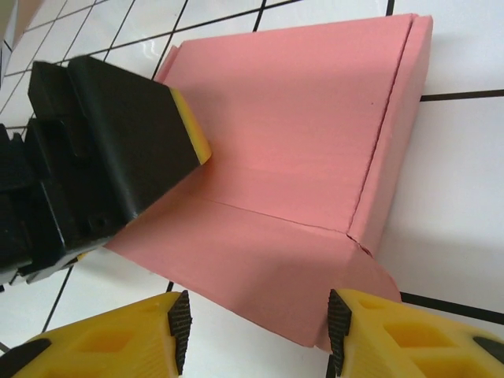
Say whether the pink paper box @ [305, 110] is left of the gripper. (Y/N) N
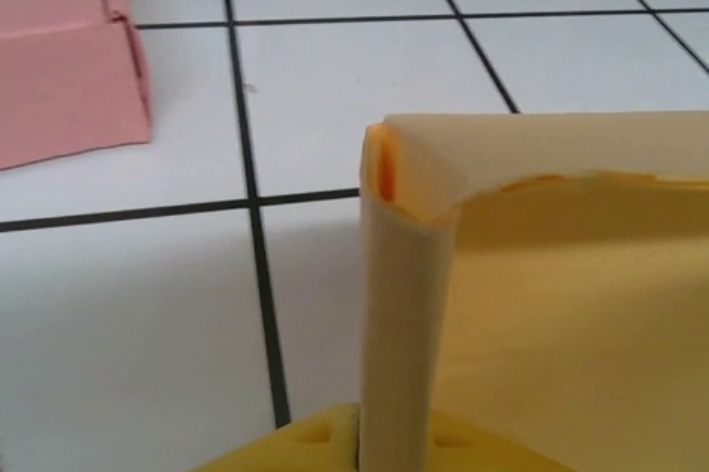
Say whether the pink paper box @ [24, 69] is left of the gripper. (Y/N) Y
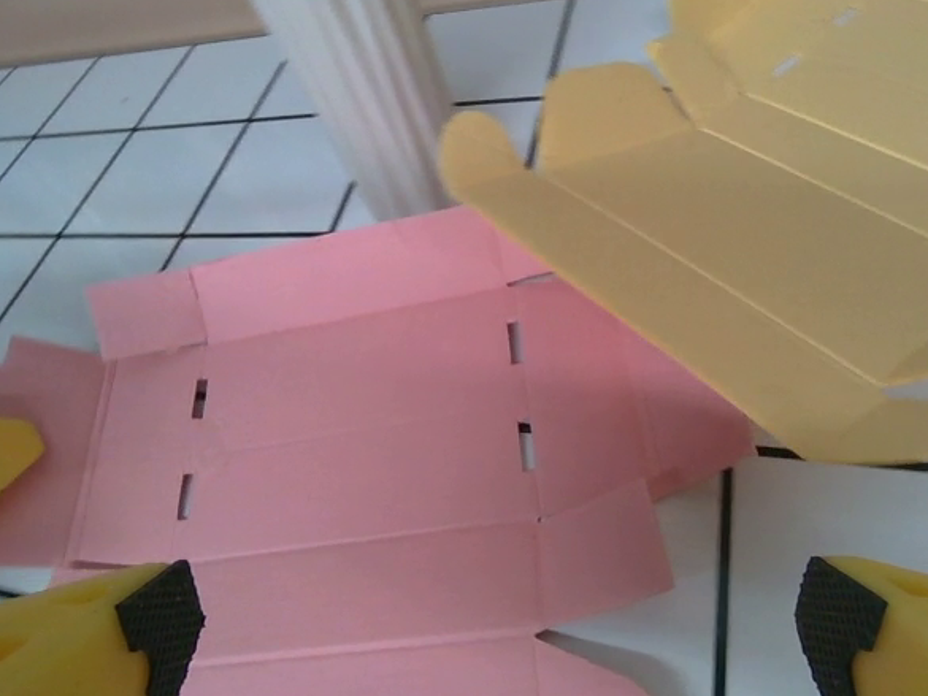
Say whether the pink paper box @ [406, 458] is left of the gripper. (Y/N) Y
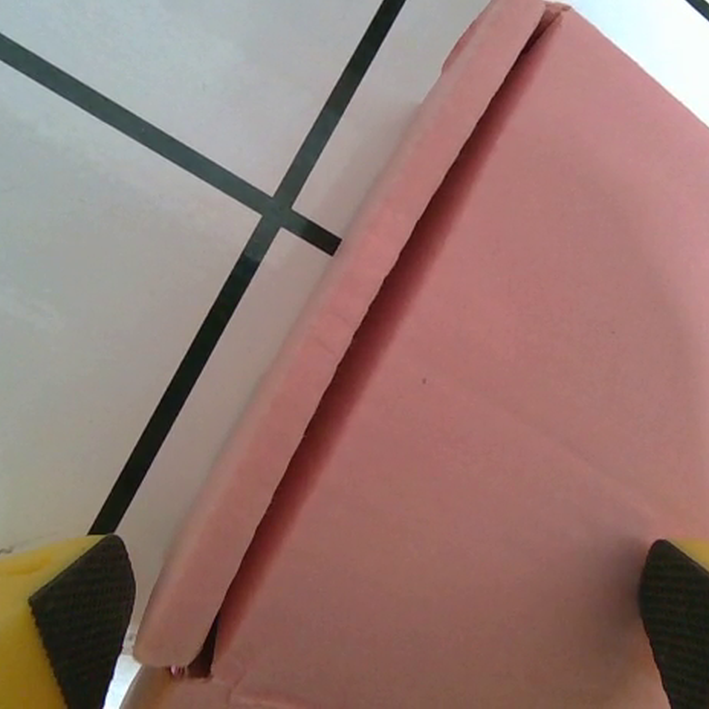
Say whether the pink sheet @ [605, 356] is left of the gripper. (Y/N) N
